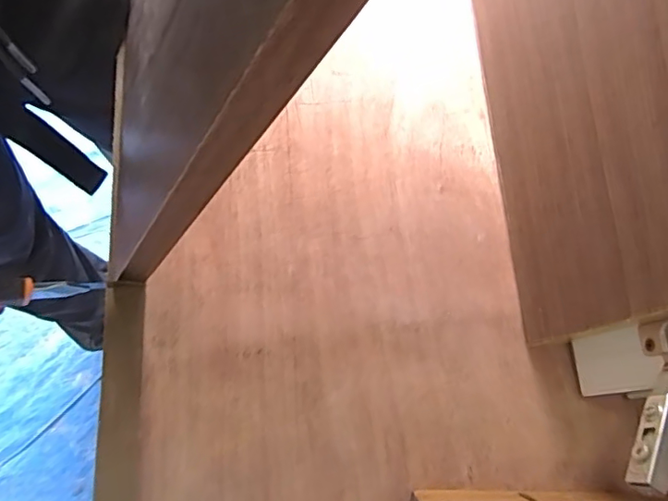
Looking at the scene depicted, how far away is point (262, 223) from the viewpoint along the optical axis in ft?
1.456

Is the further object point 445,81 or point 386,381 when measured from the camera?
point 445,81

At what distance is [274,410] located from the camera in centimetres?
39.6

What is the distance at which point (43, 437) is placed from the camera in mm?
975

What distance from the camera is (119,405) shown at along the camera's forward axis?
390 mm

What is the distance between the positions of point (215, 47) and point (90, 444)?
3.045 ft

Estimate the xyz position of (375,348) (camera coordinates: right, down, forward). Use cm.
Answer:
(3.2, 7.5, 41.0)

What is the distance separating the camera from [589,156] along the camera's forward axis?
13.88 inches

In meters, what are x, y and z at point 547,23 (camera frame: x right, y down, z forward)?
(0.162, -0.171, 0.401)

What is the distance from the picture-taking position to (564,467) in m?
0.383

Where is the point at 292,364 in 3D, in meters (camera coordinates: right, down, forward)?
(-0.031, 0.087, 0.408)

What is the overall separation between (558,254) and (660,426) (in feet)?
0.447

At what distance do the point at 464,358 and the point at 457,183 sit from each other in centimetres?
14.7

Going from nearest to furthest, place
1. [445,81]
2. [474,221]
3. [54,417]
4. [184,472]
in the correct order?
1. [184,472]
2. [474,221]
3. [445,81]
4. [54,417]

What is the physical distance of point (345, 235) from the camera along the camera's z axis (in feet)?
1.442

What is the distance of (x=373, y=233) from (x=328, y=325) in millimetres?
85

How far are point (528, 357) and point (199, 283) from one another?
0.263 meters

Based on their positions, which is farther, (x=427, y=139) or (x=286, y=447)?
(x=427, y=139)

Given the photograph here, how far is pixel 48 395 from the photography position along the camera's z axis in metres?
0.998

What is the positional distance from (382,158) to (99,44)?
0.862ft

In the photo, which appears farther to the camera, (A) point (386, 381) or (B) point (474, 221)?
(B) point (474, 221)

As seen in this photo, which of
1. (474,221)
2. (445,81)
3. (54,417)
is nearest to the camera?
(474,221)

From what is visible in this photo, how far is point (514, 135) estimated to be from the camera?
0.433 meters
